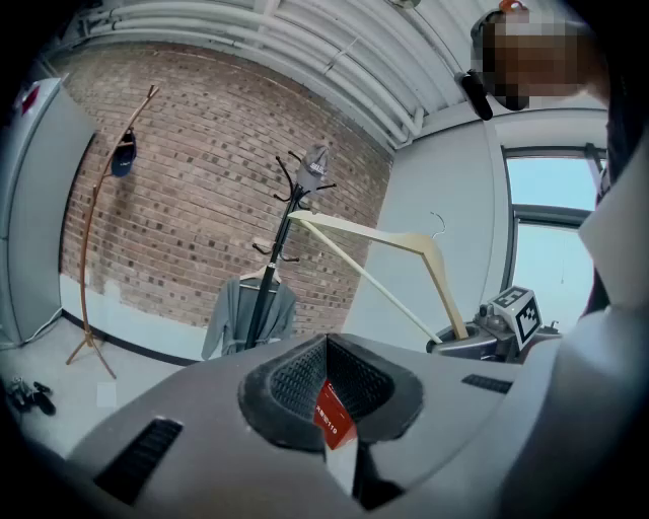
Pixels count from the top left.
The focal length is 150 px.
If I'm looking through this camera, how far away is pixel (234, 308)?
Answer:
31.2 inches
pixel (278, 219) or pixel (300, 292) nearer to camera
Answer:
pixel (278, 219)
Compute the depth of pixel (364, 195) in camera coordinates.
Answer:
56.4 inches
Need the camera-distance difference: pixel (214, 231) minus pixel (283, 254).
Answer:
-10.3 inches
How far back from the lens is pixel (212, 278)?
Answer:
35.4 inches
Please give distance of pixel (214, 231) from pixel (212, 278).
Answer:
12.4 inches
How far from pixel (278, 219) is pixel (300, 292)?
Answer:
24.0 inches
